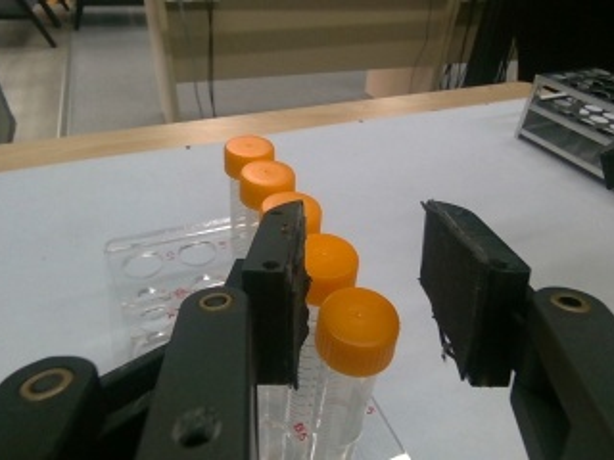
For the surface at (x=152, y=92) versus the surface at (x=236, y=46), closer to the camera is the surface at (x=236, y=46).
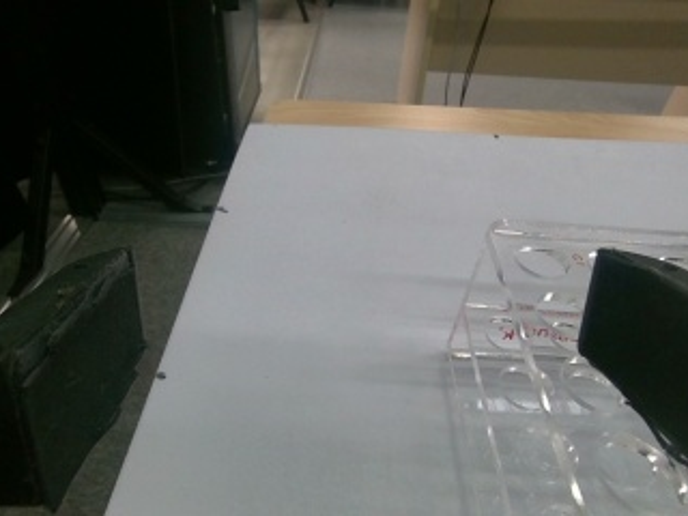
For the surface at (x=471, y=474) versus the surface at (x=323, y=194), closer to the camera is the surface at (x=471, y=474).
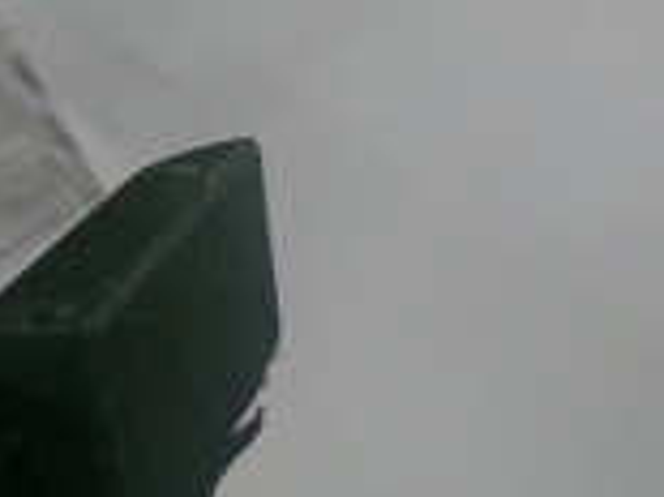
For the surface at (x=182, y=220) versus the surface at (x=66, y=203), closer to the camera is the surface at (x=182, y=220).
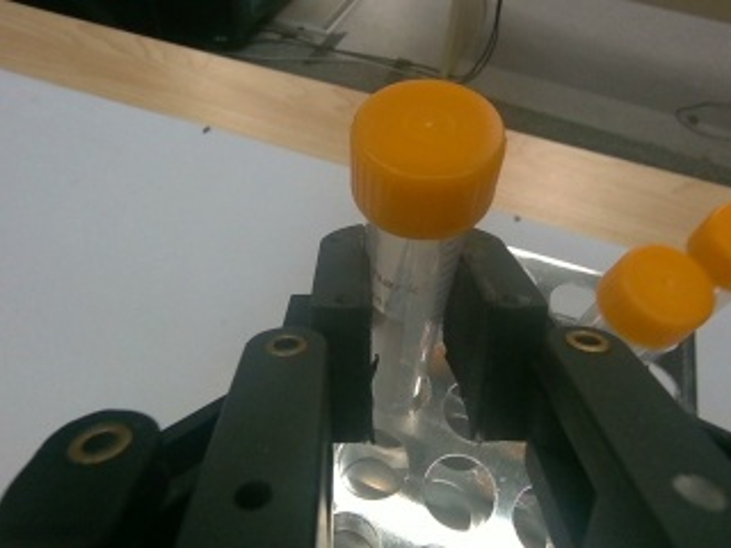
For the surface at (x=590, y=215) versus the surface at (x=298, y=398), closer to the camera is the surface at (x=298, y=398).
